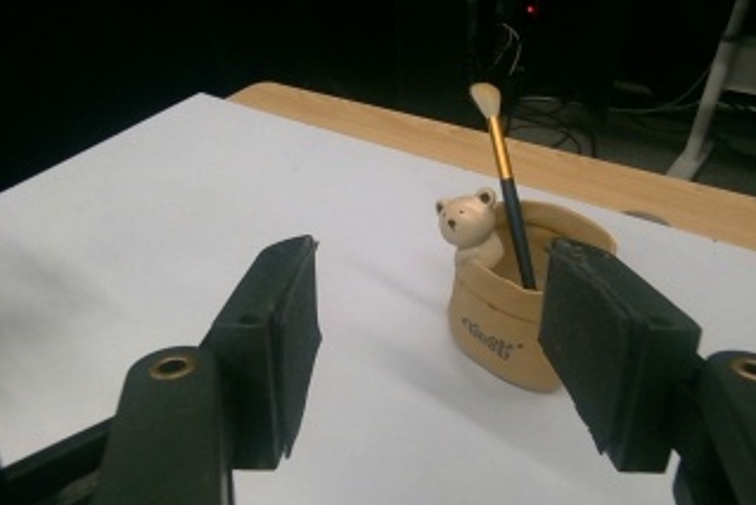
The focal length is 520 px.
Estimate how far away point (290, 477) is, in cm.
26.1
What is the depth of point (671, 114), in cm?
179.9
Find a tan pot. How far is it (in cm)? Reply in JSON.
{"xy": [496, 309], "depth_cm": 25.1}
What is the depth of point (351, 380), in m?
0.302
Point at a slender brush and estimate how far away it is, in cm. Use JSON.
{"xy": [484, 96], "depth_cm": 27.7}
